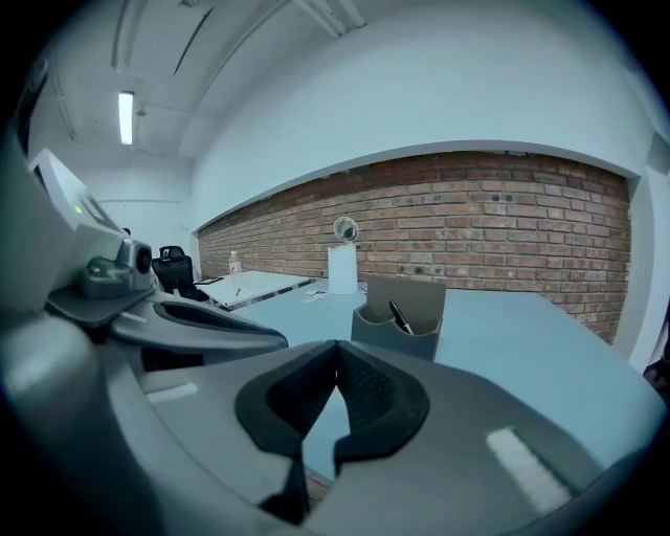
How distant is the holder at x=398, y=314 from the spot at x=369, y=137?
approx. 79.2 cm
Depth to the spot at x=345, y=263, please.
approx. 67.7 cm
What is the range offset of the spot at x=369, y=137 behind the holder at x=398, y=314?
approx. 36.7 cm
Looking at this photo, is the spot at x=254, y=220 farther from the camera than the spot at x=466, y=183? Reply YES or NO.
YES
